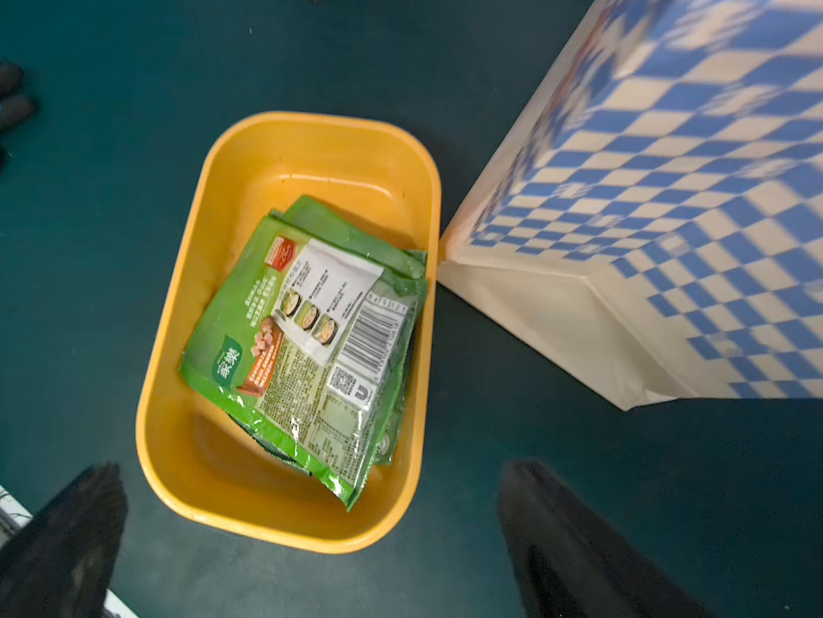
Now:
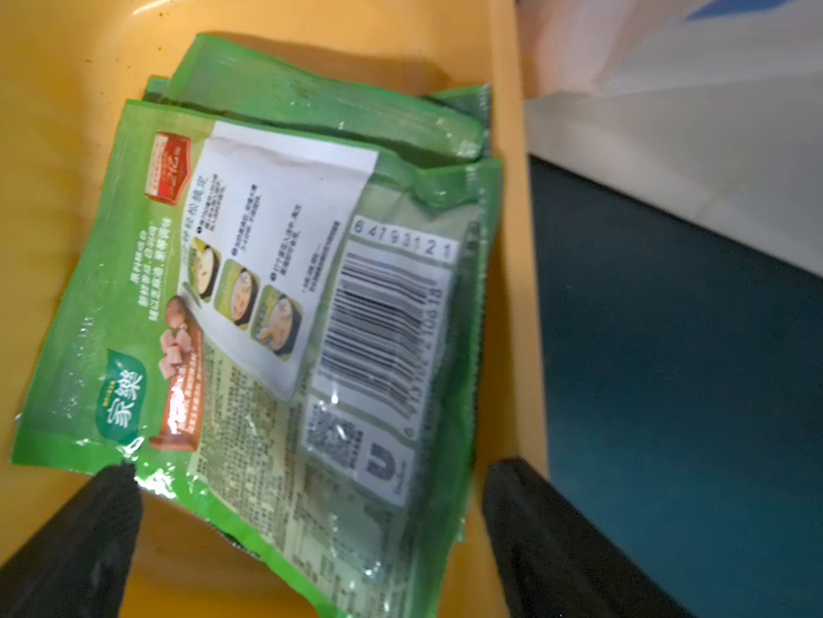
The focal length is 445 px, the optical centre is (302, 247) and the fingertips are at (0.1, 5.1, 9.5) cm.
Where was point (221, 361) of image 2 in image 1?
[292, 346]
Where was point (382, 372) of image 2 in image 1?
[368, 355]
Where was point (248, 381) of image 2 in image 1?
[305, 356]
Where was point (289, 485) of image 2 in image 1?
[314, 407]
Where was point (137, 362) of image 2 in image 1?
[238, 345]
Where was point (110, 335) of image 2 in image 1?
[227, 328]
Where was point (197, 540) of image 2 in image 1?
[243, 458]
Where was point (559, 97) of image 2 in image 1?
[457, 265]
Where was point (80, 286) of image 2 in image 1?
[218, 301]
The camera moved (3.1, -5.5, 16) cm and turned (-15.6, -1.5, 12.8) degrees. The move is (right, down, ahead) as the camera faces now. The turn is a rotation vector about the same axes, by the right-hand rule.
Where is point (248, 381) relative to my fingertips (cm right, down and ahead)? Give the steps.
In image 1: (305, 356)
Lens distortion: small
Corrected for the turn = (305, 356) rotated by (15.6, 1.5, -12.8) degrees = (327, 229)
Disparity in y = 229 - 381 = -152 px
Pixels from centre = 229 - 247 = -18 px
Depth = (focal length * move down - pixels from centre * move ahead) / disparity = (445 * (-5.5) - (-18) * 16) / (-152) = (-2447.5 - (-288)) / (-152) = -2159.5 / (-152) = 14.2 cm
Right of the camera: about -1.7 cm
Down from the camera: about 4.0 cm
Offset = (right, down, depth) - fingertips = (-1.7, 4.0, 14.2) - (0.1, 5.1, 9.5) = (-1.8, -1.1, 4.7) cm
Between the fingers? no
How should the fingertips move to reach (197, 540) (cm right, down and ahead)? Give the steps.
In image 1: (243, 458)
Lens distortion: small
Corrected for the turn = (243, 458) rotated by (15.6, 1.5, -12.8) degrees = (290, 330)
Disparity in y = 330 - 540 = -210 px
Pixels from centre = 330 - 247 = 83 px
Depth = (focal length * move down - pixels from centre * move ahead) / disparity = (445 * (-5.5) - 83 * 16) / (-210) = (-2447.5 - 1328) / (-210) = -3775.5 / (-210) = 18.0 cm
Right of the camera: about -4.2 cm
Down from the camera: about 11.0 cm
Offset = (right, down, depth) - fingertips = (-4.2, 11.0, 18.0) - (0.1, 5.1, 9.5) = (-4.3, 5.9, 8.5) cm
Between the fingers? no
